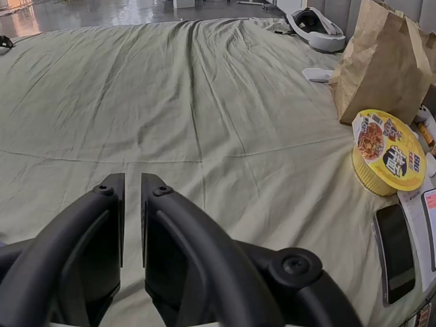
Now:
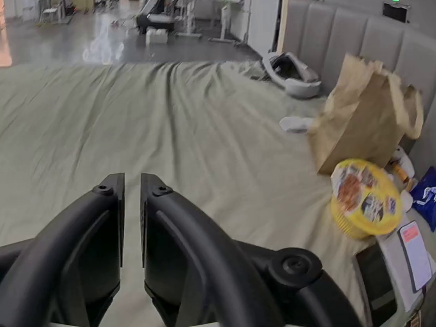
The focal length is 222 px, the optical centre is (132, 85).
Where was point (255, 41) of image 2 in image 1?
[283, 2]
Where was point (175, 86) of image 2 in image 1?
[197, 40]
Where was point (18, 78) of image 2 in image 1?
[45, 44]
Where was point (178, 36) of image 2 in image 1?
[206, 0]
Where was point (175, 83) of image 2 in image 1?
[197, 37]
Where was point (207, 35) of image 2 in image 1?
out of view
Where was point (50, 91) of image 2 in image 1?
[75, 52]
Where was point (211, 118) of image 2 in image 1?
[231, 67]
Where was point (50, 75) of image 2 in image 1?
[76, 38]
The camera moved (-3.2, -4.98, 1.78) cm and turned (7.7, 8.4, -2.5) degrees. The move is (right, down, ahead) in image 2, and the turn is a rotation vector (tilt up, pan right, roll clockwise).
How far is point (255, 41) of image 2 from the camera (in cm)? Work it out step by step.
Match in image 1: (283, 2)
Lens distortion: too large to triangulate
Depth ≈ 281.3 cm
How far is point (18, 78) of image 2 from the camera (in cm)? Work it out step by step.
Match in image 1: (45, 44)
Lens distortion: too large to triangulate
Depth ≈ 82.9 cm
